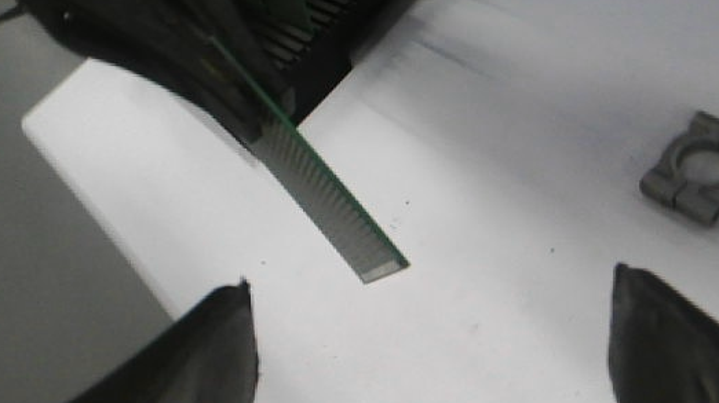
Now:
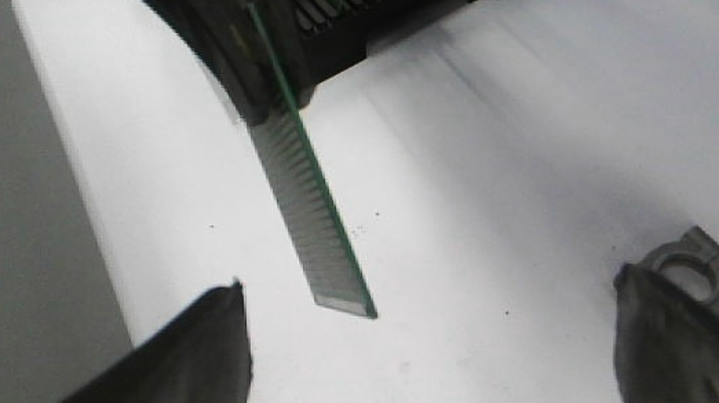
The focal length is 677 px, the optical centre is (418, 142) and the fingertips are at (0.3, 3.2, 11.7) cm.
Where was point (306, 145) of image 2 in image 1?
[307, 148]
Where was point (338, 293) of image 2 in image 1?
[374, 262]
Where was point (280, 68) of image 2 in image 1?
[255, 83]
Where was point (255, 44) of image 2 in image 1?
[227, 69]
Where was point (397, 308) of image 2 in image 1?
[450, 279]
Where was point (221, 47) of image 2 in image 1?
[199, 81]
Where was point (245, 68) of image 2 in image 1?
[225, 91]
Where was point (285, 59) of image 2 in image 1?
[257, 73]
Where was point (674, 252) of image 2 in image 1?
[686, 142]
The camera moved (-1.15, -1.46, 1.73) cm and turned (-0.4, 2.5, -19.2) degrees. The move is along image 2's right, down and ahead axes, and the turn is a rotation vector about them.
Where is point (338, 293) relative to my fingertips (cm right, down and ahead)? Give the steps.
Match in image 1: (374, 262)
Lens distortion: small
Corrected for the turn = (374, 262) rotated by (0.4, -2.5, 19.2) degrees = (308, 232)
Parallax in y = 232 - 293 = -61 px
Pixels from centre = 232 - 142 = 90 px
Depth = (focal length * move down - pixels from centre * move ahead) / parallax = (677 * (-1.46) - 90 * 1.73) / (-61) = (-988.42 - 155.7) / (-61) = -1144.12 / (-61) = 18.8 cm
Right of the camera = (x - centre x) * depth / focal length = (338 - 418) * 18.8 / 677 = -2.2 cm
Down from the camera = (y - centre y) * depth / focal length = (293 - 142) * 18.8 / 677 = 4.2 cm
Offset = (right, down, depth) - fingertips = (-2.2, 4.2, 18.8) - (0.3, 3.2, 11.7) = (-2.5, 1.0, 7.1) cm
Is that point where the fingertips would close? no
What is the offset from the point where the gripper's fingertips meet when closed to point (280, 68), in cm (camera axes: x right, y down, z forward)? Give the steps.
Match in image 1: (255, 83)
Lens distortion: small
Corrected for the turn = (255, 83) rotated by (0.4, -2.5, 19.2) degrees = (254, 22)
Parallax in y = 22 - 68 = -46 px
Pixels from centre = 22 - 142 = -120 px
Depth = (focal length * move down - pixels from centre * move ahead) / parallax = (677 * (-1.46) - (-120) * 1.73) / (-46) = (-988.42 - (-207.6)) / (-46) = -780.82 / (-46) = 17.0 cm
Right of the camera = (x - centre x) * depth / focal length = (280 - 418) * 17.0 / 677 = -3.5 cm
Down from the camera = (y - centre y) * depth / focal length = (68 - 142) * 17.0 / 677 = -1.9 cm
Offset = (right, down, depth) - fingertips = (-3.5, -1.9, 17.0) - (0.3, 3.2, 11.7) = (-3.8, -5.1, 5.3) cm
Is that point where the fingertips would close? no
